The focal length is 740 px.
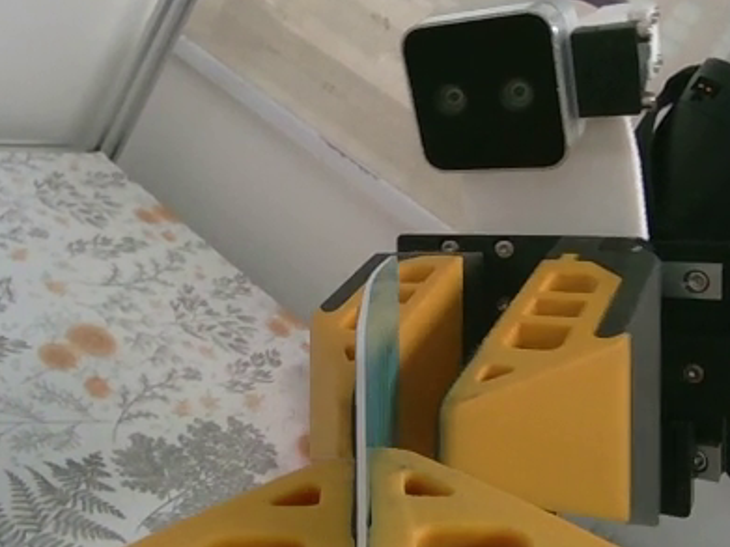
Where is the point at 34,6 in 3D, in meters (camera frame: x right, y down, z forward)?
(-0.352, -0.284, 0.752)

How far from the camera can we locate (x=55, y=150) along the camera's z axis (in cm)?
84.3

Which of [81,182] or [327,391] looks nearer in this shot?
[327,391]

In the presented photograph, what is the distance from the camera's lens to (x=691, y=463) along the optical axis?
0.598 ft

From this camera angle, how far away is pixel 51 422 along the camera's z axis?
49.2 cm

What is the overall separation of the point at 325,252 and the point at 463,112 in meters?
0.709

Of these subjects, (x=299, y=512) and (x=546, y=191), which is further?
(x=546, y=191)

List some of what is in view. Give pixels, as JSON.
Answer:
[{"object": "card", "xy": [376, 350]}]

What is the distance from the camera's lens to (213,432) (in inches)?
22.68

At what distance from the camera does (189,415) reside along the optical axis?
0.575 m

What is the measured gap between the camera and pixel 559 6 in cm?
18.1

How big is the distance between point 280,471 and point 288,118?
1.509 ft

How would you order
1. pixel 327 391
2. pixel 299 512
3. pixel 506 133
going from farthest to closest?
pixel 506 133 > pixel 327 391 > pixel 299 512

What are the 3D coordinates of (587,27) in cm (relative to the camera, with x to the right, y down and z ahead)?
(5.5, -6.2, 18.0)

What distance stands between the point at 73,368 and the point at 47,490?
120 mm

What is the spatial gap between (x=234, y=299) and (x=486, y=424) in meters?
0.660

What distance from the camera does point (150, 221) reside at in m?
0.810

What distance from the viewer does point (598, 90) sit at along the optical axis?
18.5cm
